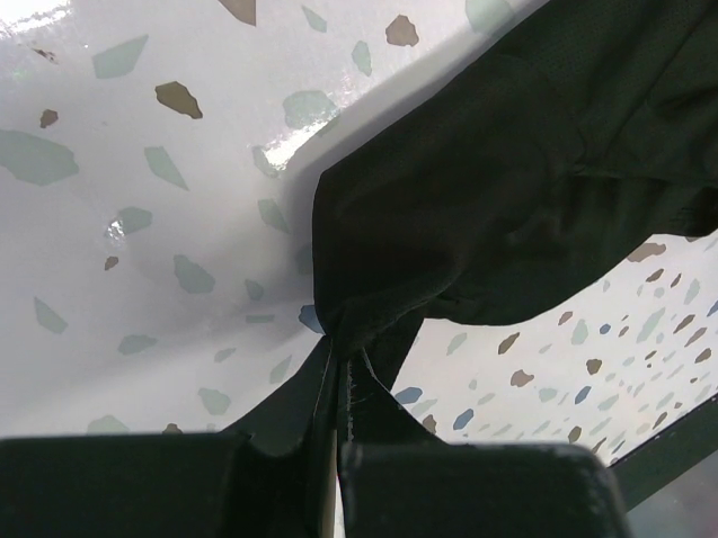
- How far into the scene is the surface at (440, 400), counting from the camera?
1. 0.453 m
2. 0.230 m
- 2.
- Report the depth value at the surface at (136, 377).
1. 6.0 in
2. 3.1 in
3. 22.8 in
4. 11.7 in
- 1.
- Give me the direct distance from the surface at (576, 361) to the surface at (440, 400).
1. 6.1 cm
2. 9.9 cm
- 2.
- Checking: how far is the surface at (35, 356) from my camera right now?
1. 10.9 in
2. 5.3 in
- 2.
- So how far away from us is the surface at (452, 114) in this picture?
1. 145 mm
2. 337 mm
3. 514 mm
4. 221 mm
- 1.
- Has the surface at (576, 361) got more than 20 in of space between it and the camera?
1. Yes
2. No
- 2.
